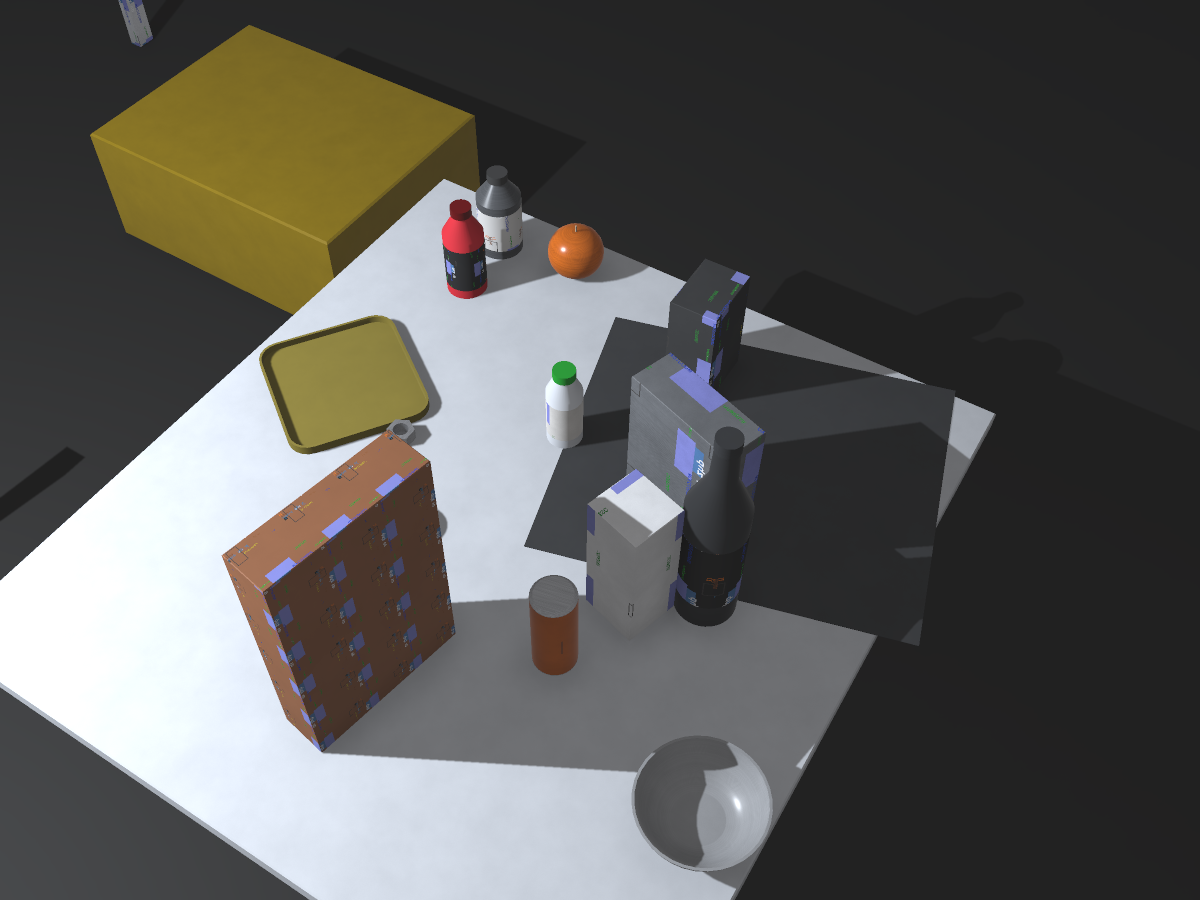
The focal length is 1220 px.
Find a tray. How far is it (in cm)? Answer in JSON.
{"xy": [342, 383], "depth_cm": 165.6}
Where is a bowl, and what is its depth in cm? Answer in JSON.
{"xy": [702, 803], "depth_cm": 129.0}
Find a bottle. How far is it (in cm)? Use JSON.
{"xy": [464, 252], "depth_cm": 169.7}
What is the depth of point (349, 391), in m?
1.647
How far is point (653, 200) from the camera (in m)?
2.855
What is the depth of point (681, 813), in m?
1.283
